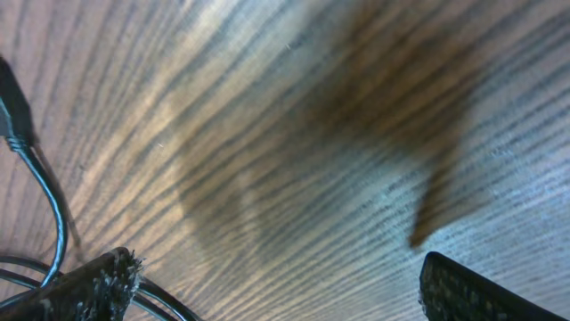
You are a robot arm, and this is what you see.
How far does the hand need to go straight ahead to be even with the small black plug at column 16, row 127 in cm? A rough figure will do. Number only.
5
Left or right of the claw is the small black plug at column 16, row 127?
left
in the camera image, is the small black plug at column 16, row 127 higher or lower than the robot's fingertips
higher
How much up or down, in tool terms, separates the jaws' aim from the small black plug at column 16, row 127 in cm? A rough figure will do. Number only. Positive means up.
+3
